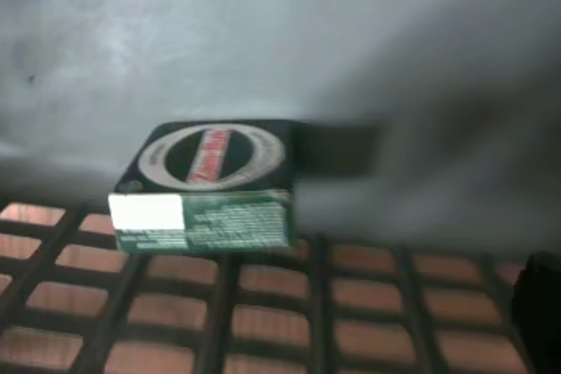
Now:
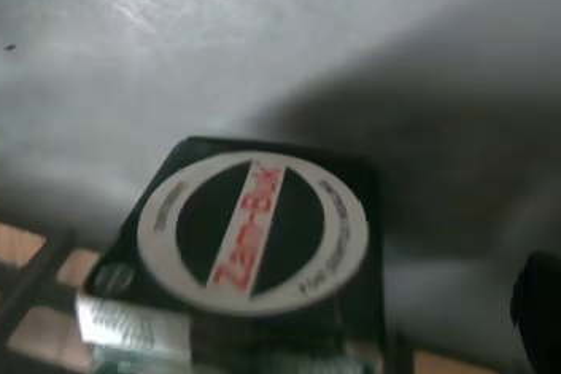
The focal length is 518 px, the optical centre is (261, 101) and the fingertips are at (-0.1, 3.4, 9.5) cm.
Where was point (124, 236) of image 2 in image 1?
[131, 170]
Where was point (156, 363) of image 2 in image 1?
[161, 229]
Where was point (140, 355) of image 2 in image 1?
[150, 232]
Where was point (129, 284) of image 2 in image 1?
[141, 187]
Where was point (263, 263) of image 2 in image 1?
[217, 164]
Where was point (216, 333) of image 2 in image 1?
[196, 199]
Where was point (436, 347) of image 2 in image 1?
[346, 239]
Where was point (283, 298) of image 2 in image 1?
[234, 180]
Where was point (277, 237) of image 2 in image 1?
[227, 158]
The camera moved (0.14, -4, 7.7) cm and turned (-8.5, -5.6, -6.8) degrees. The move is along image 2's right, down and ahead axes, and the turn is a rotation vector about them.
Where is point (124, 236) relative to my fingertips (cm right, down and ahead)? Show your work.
In image 1: (131, 170)
Lens distortion: small
Corrected for the turn = (131, 170) rotated by (8.5, 5.6, 6.8) degrees = (182, 80)
Shift in y = 80 − 236 = -156 px
Pixels from centre = 80 − 101 = -21 px
Depth = (focal length × move down − pixels from centre × move ahead) / shift = (518 × (-4) − (-21) × 7.7) / (-156) = (-2072 − (-161.7)) / (-156) = -1910.3 / (-156) = 12.2 cm
Right of the camera = (x − centre x) × depth / focal length = (124 − 261) × 12.2 / 518 = -3.2 cm
Down from the camera = (y − centre y) × depth / focal length = (236 − 101) × 12.2 / 518 = 3.2 cm
From the fingertips = (right, down, depth) − fingertips = (-3.2, 3.2, 12.2) − (-0.1, 3.4, 9.5) = (-3.1, -0.2, 2.7) cm
Is that point where the fingertips would close? no
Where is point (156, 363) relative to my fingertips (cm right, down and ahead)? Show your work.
In image 1: (161, 229)
Lens distortion: small
Corrected for the turn = (161, 229) rotated by (8.5, 5.6, 6.8) degrees = (205, 139)
Shift in y = 139 − 363 = -224 px
Pixels from centre = 139 − 101 = 38 px
Depth = (focal length × move down − pixels from centre × move ahead) / shift = (518 × (-4) − 38 × 7.7) / (-224) = (-2072 − 292.6) / (-224) = -2364.6 / (-224) = 10.6 cm
Right of the camera = (x − centre x) × depth / focal length = (156 − 261) × 10.6 / 518 = -2.1 cm
Down from the camera = (y − centre y) × depth / focal length = (363 − 101) × 10.6 / 518 = 5.4 cm
From the fingertips = (right, down, depth) − fingertips = (-2.1, 5.4, 10.6) − (-0.1, 3.4, 9.5) = (-2.0, 2.0, 1.1) cm
Is that point where the fingertips would close? no
